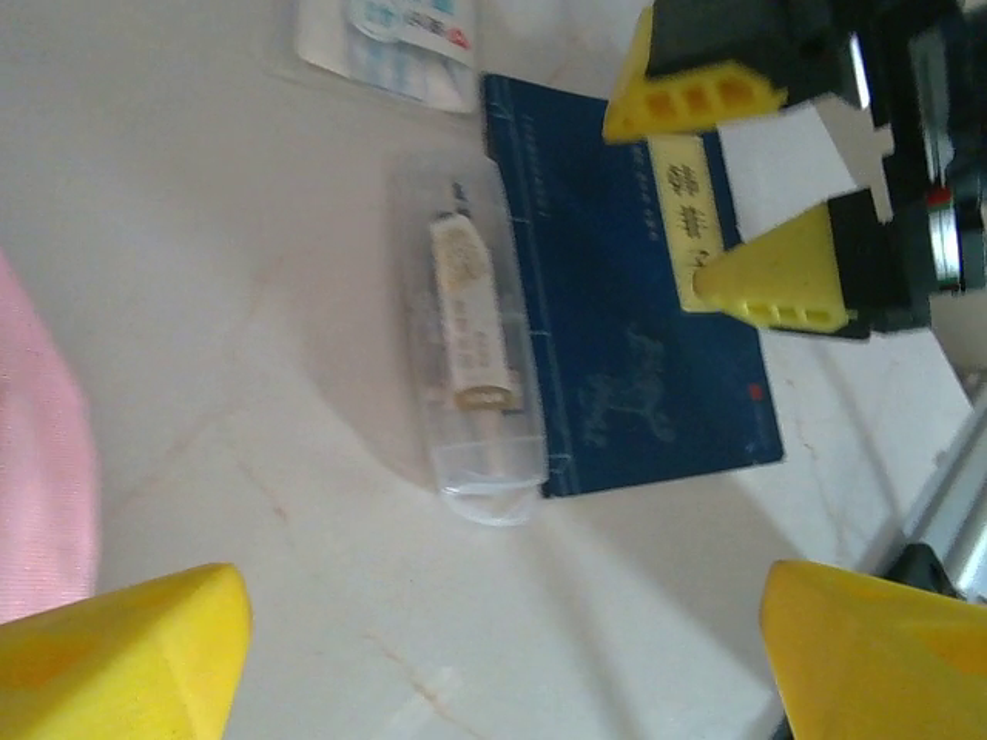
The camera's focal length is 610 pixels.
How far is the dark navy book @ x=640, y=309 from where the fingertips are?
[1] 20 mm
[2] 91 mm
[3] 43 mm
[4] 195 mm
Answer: [4] 195 mm
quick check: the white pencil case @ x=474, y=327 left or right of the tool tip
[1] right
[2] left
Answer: [2] left
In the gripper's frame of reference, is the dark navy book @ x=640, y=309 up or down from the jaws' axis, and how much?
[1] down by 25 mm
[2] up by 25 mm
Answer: [1] down by 25 mm
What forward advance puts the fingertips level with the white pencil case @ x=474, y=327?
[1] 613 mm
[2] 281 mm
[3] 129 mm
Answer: [3] 129 mm
